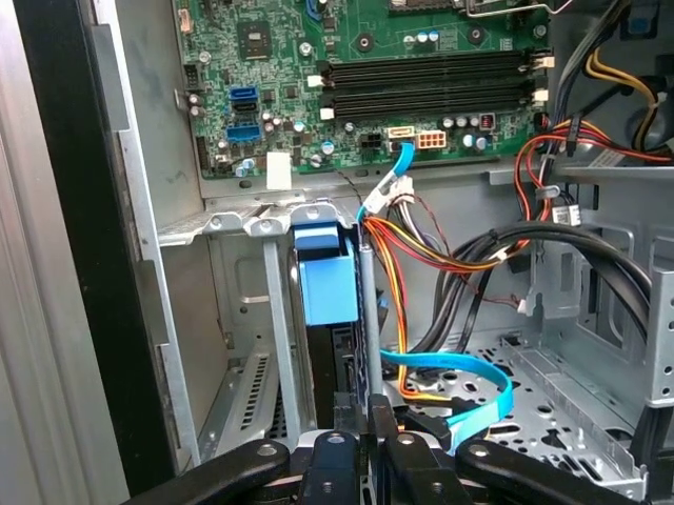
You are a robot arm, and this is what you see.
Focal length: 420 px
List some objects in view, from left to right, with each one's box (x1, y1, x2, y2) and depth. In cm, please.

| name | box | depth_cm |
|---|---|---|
| metal computer case | [92, 0, 674, 498] | 32.3 |
| green motherboard | [176, 0, 548, 179] | 27.1 |
| blue plastic drive caddy | [294, 223, 359, 326] | 16.6 |
| black RAM slot | [321, 81, 533, 107] | 27.0 |
| black RAM slot | [324, 58, 527, 81] | 28.0 |
| black RAM slot | [329, 67, 521, 89] | 28.2 |
| black RAM slot | [333, 86, 531, 119] | 28.4 |
| red yellow wire bundle | [363, 120, 671, 401] | 27.3 |
| black cable bundle | [412, 222, 674, 468] | 21.5 |
| black cable bundle | [541, 0, 630, 185] | 27.1 |

